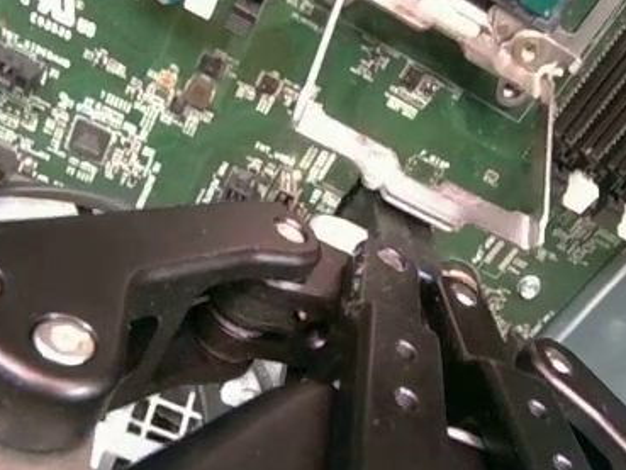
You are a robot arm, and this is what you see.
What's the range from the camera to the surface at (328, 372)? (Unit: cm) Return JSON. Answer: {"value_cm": 9.5}
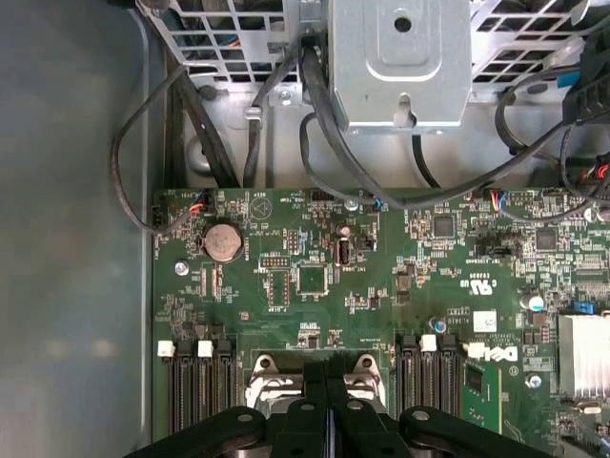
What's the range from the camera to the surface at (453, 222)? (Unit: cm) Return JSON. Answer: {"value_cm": 21.1}
